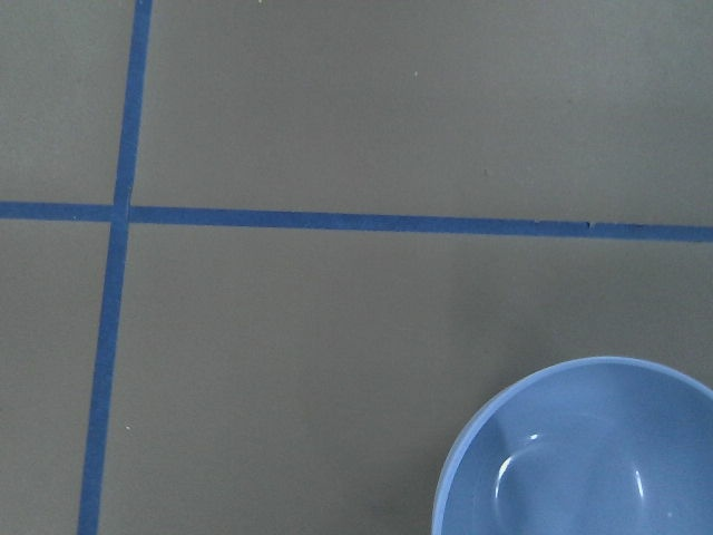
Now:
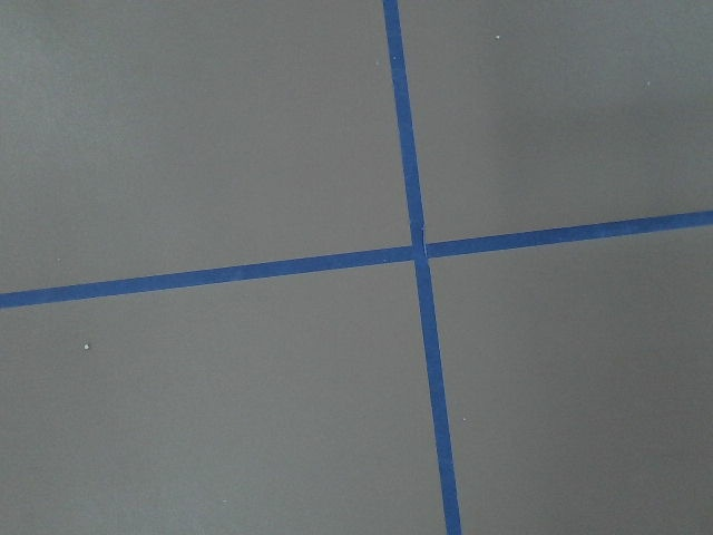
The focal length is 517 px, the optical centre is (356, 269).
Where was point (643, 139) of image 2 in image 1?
[404, 130]
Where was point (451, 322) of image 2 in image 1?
[147, 305]
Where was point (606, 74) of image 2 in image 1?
[374, 56]
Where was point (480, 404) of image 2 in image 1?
[163, 412]
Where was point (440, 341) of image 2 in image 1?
[128, 327]
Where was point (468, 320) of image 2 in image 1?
[168, 305]
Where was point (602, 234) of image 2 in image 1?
[343, 227]
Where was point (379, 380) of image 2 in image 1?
[41, 365]
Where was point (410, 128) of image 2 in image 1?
[145, 76]
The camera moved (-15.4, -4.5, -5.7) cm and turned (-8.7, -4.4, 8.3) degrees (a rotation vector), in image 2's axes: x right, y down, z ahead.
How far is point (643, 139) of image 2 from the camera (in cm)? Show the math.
Match in image 1: (404, 130)
Lens distortion: small
Corrected for the turn = (404, 130) rotated by (8.7, 4.4, -8.3) degrees = (420, 31)
Parallax in x = 420 - 643 = -223 px
Pixels from centre = 420 - 356 = 64 px
Depth = (focal length × move right - pixels from centre × move ahead) / parallax = (517 × (-15.4) - 64 × (-5.7)) / (-223) = (-7961.8 - (-364.8)) / (-223) = -7597 / (-223) = 34.1 cm
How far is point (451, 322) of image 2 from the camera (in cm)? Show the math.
Match in image 1: (147, 305)
Lens distortion: small
Corrected for the turn = (147, 305) rotated by (8.7, 4.4, -8.3) degrees = (194, 253)
Parallax in x = 194 - 451 = -257 px
Pixels from centre = 194 - 356 = -162 px
Depth = (focal length × move right - pixels from centre × move ahead) / parallax = (517 × (-15.4) - (-162) × (-5.7)) / (-257) = (-7961.8 - 923.4) / (-257) = -8885.2 / (-257) = 34.6 cm
